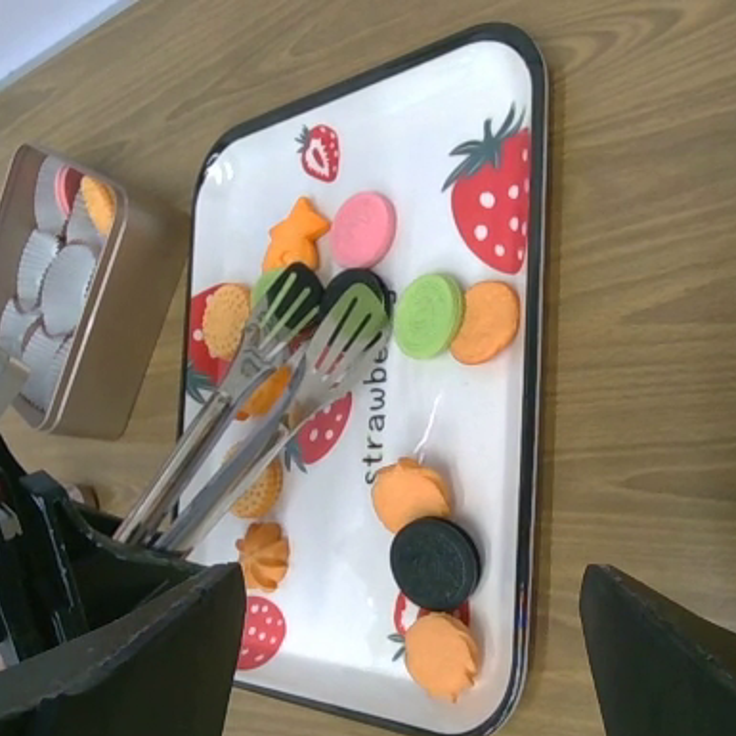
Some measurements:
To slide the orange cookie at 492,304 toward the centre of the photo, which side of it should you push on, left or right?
right

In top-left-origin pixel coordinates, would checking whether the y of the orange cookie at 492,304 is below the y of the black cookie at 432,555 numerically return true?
yes

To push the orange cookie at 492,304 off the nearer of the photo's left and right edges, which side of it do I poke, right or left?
left

